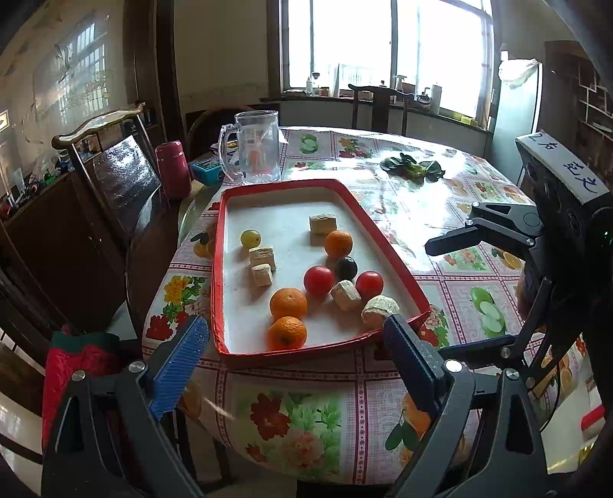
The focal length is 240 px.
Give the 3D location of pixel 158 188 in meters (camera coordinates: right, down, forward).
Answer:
(-0.380, -0.176, 0.566)

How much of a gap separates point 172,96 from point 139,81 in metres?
0.33

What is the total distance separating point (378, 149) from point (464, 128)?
153.0cm

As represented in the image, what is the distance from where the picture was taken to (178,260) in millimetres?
298

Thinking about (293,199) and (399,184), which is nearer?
(293,199)

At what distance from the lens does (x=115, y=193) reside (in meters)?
0.54

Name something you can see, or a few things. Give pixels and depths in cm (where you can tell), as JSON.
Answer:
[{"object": "table", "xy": [479, 276], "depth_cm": 26.5}, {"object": "clear plastic jug", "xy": [255, 148]}, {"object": "pink flask", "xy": [173, 169], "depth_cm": 46.0}]

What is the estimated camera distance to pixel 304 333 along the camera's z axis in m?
0.19

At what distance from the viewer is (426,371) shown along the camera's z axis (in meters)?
0.07

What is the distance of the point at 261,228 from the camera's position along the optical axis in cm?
34.7

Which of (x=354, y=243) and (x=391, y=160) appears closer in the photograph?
(x=354, y=243)

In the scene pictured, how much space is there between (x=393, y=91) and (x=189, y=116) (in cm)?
159.6

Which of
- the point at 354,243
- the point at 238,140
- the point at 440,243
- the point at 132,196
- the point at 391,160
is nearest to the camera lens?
the point at 440,243

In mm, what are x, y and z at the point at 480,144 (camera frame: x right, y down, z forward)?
(1546, -890, 1355)

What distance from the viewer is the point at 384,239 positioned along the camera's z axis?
28.4 cm

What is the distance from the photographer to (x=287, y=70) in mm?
1436

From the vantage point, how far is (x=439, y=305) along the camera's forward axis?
0.23 metres

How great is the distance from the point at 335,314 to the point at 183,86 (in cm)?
200.7
